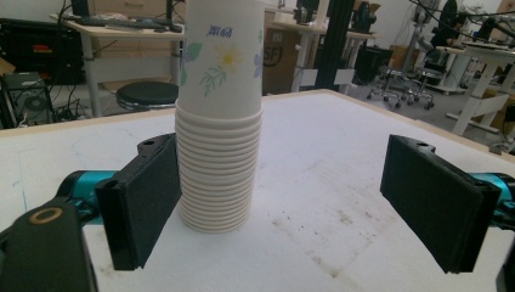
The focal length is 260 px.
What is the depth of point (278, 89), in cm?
289.4
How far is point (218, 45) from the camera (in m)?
0.17
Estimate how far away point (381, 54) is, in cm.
417.5
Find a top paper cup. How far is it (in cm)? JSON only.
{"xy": [222, 52], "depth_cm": 17.1}
